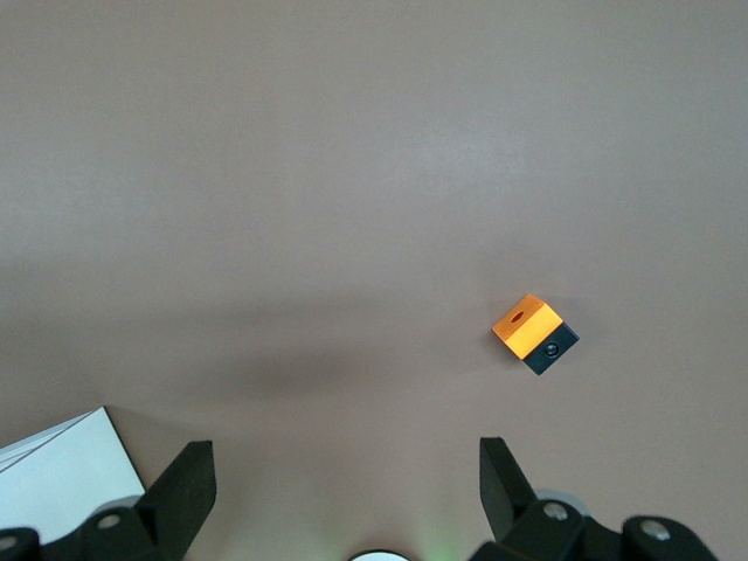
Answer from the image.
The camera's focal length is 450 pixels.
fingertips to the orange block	0.450 meters
